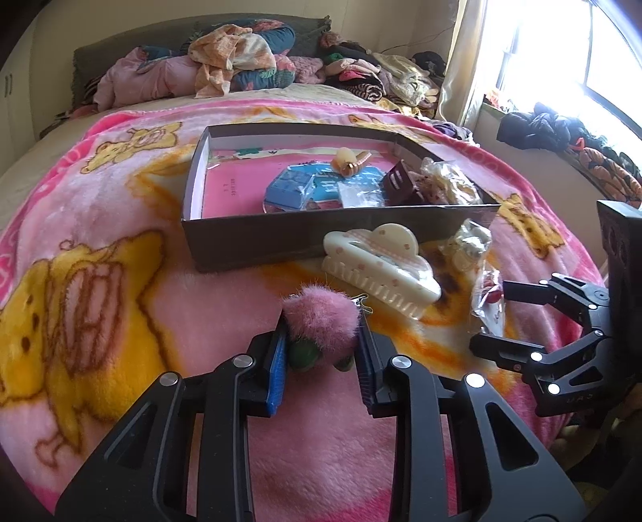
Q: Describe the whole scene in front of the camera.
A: A bed is covered with a pink blanket printed with yellow cartoon animals, and a shallow dark box of small items sits on it beside a white hair clip. Black gripper jaws reach in around a fluffy pink pom-pom, with another black gripper at the right. Piles of clothes and bedding lie at the back near a bright window.
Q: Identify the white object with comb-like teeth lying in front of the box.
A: It is a white claw-style hair clip.
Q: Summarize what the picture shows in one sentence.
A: Black gripper jaws are positioned around a fluffy pink pom-pom on a pink patterned blanket, near an open box of small items.
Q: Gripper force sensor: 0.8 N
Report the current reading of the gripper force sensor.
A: 0.8 N
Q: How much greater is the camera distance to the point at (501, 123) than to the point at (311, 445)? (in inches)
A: 44.6 inches
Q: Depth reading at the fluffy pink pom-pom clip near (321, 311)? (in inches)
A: 3.8 inches
